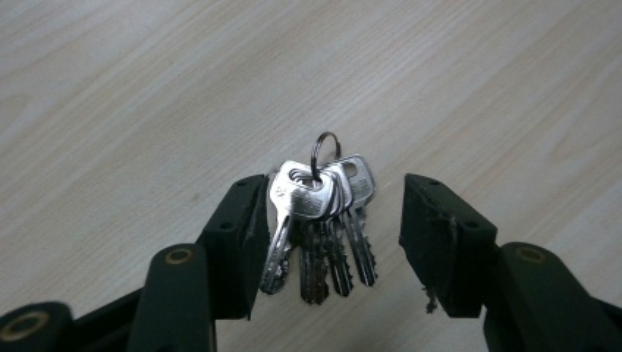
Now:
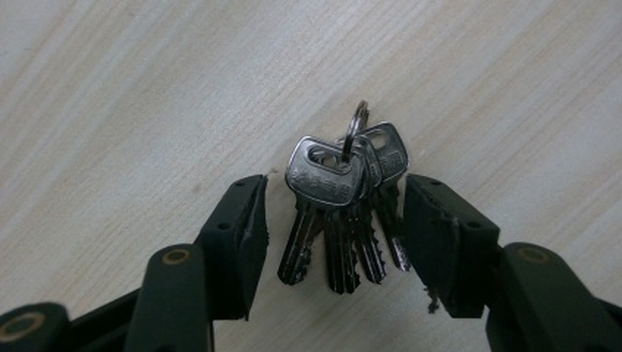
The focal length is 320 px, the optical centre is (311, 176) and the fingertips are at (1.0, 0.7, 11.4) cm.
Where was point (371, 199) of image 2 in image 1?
[341, 217]
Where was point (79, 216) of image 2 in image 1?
[89, 212]
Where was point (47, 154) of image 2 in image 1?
[76, 158]
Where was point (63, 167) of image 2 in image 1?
[86, 170]
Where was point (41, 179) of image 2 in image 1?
[65, 178]
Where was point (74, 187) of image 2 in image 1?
[91, 186]
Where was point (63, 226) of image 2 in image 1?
[72, 220]
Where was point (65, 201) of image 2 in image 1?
[80, 198]
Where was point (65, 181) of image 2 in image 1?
[84, 181]
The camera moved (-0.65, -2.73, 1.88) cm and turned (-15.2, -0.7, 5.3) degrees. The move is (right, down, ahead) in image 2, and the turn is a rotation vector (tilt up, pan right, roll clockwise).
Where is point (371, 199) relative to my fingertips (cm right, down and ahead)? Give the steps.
Match in image 1: (341, 217)
Lens distortion: small
Without the rotation = (341, 217) rotated by (15.2, 0.7, -5.3) degrees = (345, 129)
Parallax in y = 129 − 199 = -70 px
Pixels from centre = 129 − 176 = -47 px
Depth = (focal length × move down − pixels from centre × move ahead) ÷ parallax = (320 × (-2.73) − (-47) × 1.88) ÷ (-70) = (-873.6 − (-88.36)) ÷ (-70) = -785.24 ÷ (-70) = 11.2 cm
Right of the camera = (x − centre x) × depth ÷ focal length = (371 − 311) × 11.2 ÷ 320 = 2.1 cm
Down from the camera = (y − centre y) × depth ÷ focal length = (199 − 176) × 11.2 ÷ 320 = 0.8 cm
Offset = (right, down, depth) − fingertips = (2.1, 0.8, 11.2) − (1.0, 0.7, 11.4) = (1.1, 0.1, -0.2) cm
Between the fingers? yes
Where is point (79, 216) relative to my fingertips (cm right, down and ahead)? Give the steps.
Match in image 1: (89, 212)
Lens distortion: small
Without the rotation = (89, 212) rotated by (15.2, 0.7, -5.3) degrees = (96, 147)
Parallax in y = 147 − 216 = -69 px
Pixels from centre = 147 − 176 = -29 px
Depth = (focal length × move down − pixels from centre × move ahead) ÷ parallax = (320 × (-2.73) − (-29) × 1.88) ÷ (-69) = (-873.6 − (-54.52)) ÷ (-69) = -819.08 ÷ (-69) = 11.9 cm
Right of the camera = (x − centre x) × depth ÷ focal length = (79 − 311) × 11.9 ÷ 320 = -8.6 cm
Down from the camera = (y − centre y) × depth ÷ focal length = (216 − 176) × 11.9 ÷ 320 = 1.5 cm
Offset = (right, down, depth) − fingertips = (-8.6, 1.5, 11.9) − (1.0, 0.7, 11.4) = (-9.6, 0.8, 0.5) cm
Between the fingers? no
